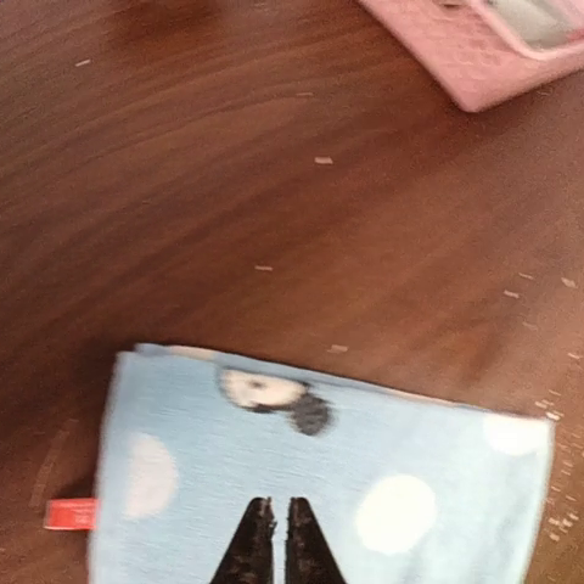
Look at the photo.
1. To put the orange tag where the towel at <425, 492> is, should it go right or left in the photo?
Right
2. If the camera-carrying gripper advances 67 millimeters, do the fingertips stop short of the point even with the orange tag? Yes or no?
No
